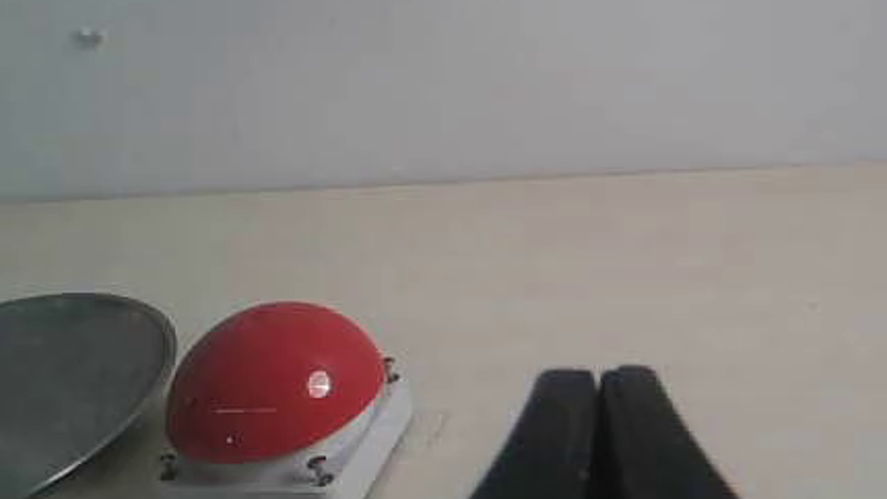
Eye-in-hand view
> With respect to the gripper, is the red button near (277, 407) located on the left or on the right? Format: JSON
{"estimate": "left"}
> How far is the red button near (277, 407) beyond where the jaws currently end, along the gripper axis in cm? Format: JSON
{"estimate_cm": 25}
